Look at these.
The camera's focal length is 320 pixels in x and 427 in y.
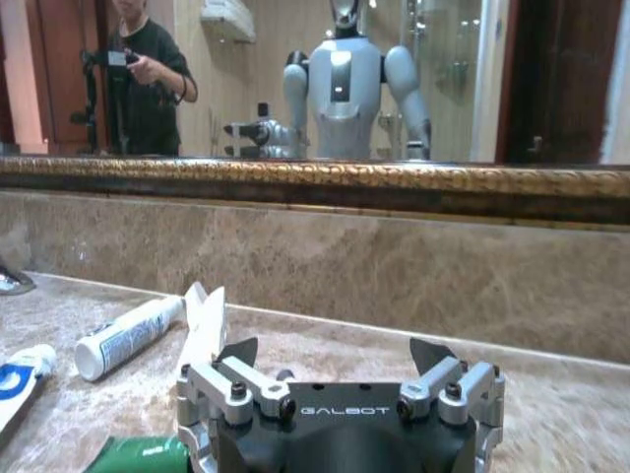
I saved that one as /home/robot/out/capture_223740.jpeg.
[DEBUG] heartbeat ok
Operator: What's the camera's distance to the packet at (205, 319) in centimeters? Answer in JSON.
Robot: {"value_cm": 39.2}
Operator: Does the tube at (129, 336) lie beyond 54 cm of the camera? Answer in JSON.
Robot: {"value": false}
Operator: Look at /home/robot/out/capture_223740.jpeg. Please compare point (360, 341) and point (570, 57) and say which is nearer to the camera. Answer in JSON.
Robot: {"value": "point (360, 341)"}
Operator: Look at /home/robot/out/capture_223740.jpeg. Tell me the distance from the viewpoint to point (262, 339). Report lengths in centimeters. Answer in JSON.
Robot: {"value_cm": 44.0}
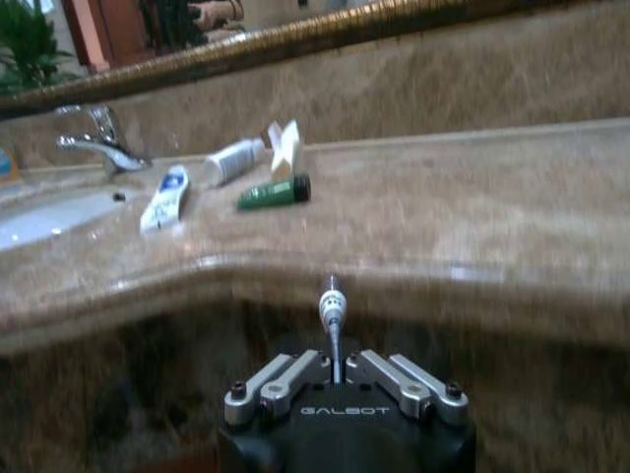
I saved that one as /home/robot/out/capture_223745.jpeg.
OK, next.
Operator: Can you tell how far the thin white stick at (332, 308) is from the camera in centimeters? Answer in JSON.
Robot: {"value_cm": 21.2}
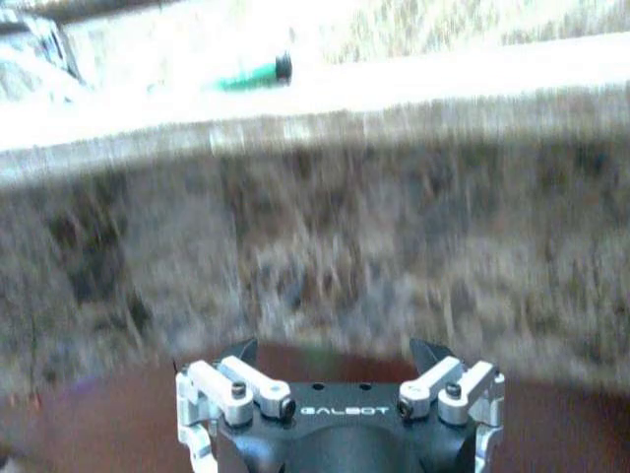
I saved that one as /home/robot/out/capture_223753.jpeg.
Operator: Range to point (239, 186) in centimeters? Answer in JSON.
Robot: {"value_cm": 44.8}
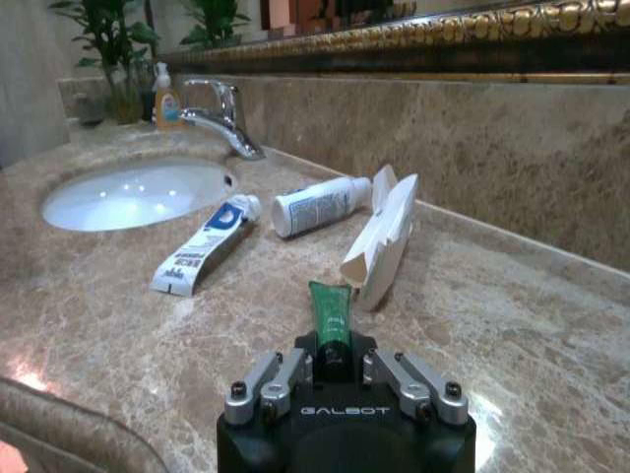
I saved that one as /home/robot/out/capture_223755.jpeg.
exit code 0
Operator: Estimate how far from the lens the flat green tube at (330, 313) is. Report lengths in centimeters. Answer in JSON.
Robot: {"value_cm": 20.2}
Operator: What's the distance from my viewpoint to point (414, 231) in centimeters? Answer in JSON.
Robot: {"value_cm": 38.3}
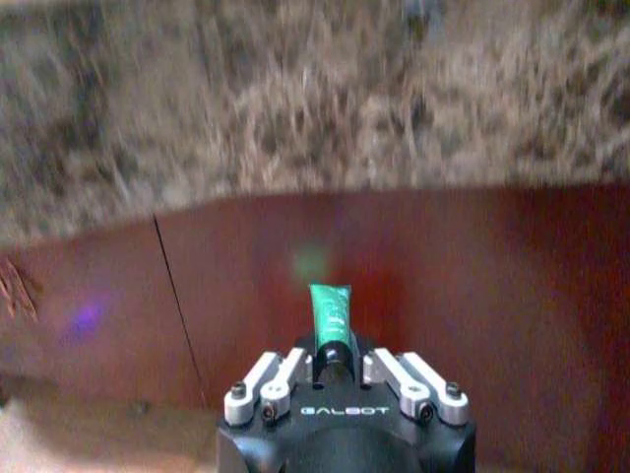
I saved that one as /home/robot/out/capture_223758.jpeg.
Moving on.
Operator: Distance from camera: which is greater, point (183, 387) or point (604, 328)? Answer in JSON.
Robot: {"value": "point (183, 387)"}
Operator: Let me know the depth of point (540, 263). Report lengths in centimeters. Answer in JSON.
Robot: {"value_cm": 39.7}
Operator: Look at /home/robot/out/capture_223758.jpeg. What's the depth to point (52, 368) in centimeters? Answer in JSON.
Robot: {"value_cm": 77.5}
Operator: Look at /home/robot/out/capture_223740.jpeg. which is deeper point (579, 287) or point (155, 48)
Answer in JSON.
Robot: {"value": "point (155, 48)"}
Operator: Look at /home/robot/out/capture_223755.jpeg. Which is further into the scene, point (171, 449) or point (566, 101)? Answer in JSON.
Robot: {"value": "point (566, 101)"}
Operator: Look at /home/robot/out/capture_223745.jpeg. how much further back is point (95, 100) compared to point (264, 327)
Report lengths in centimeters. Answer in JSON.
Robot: {"value_cm": 51.3}
